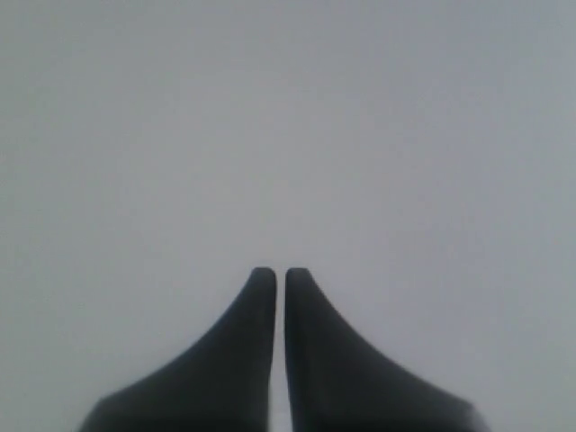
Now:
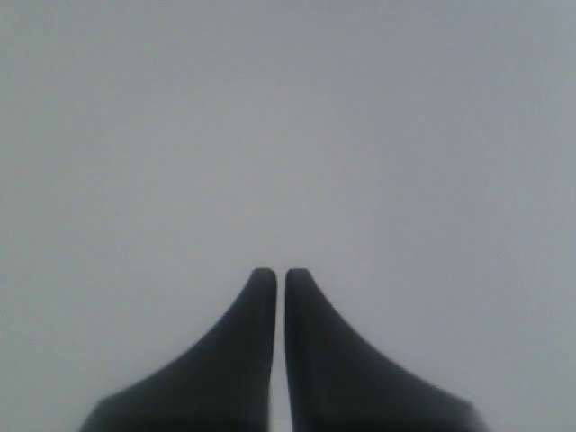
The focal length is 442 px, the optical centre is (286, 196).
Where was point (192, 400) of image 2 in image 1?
on the gripper
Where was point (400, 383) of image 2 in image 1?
on the gripper
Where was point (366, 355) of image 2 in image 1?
on the gripper
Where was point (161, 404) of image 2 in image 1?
on the gripper
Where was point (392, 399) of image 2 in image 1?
on the gripper
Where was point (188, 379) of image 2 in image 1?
on the gripper
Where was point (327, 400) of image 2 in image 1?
on the gripper
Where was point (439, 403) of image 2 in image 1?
on the gripper
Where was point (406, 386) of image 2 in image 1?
on the gripper
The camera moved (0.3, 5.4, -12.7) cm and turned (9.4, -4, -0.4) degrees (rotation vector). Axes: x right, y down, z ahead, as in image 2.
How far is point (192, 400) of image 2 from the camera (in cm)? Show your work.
Same point in image 1: it moves with the camera, so can't triangulate
Estimated depth ~ 5.6 cm
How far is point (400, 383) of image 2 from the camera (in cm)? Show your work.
Same point in image 1: it moves with the camera, so can't triangulate
Estimated depth ~ 6.5 cm
